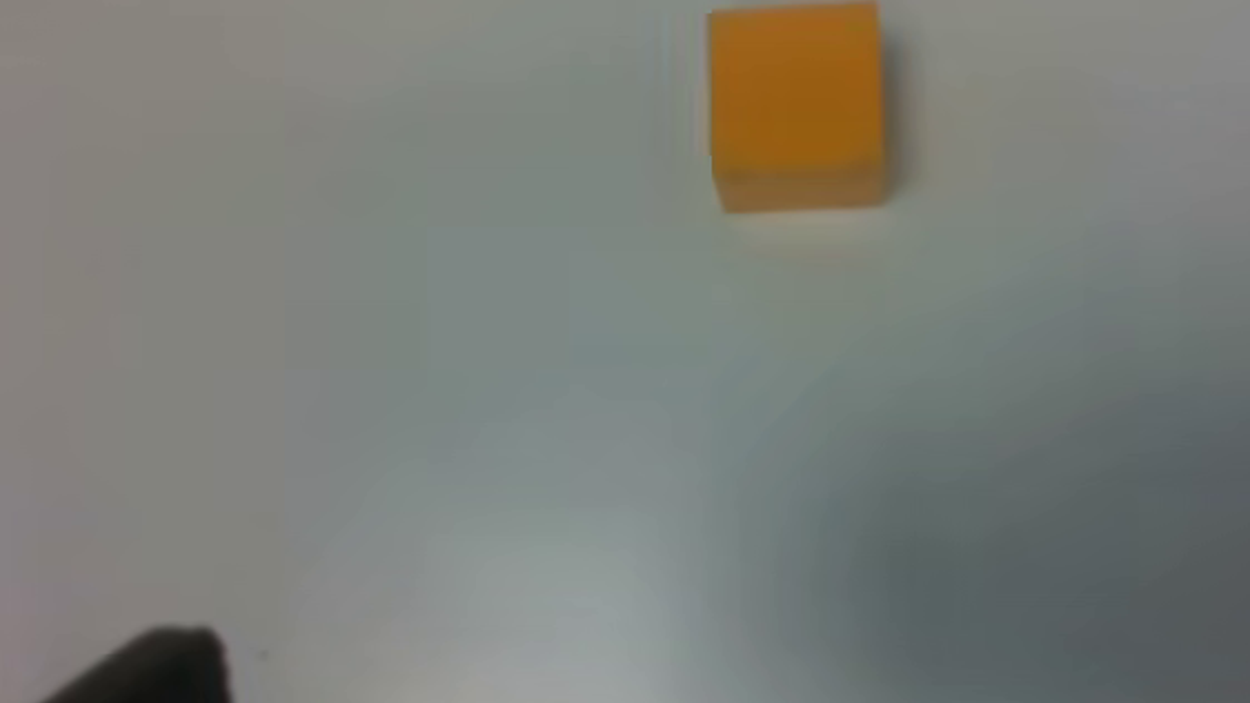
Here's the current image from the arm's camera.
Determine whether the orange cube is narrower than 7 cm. yes
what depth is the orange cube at around 30.7 cm
